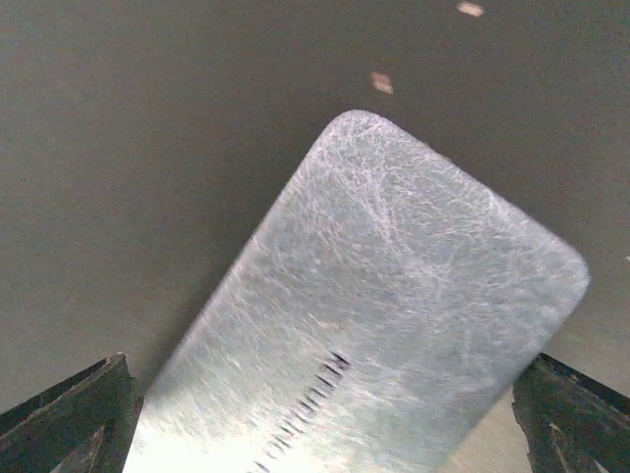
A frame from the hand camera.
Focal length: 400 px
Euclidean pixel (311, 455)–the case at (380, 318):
3.6 cm
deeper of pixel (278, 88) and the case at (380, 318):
pixel (278, 88)
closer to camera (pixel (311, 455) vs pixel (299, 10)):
pixel (311, 455)
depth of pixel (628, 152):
10.5 cm
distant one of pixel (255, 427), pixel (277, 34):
pixel (277, 34)
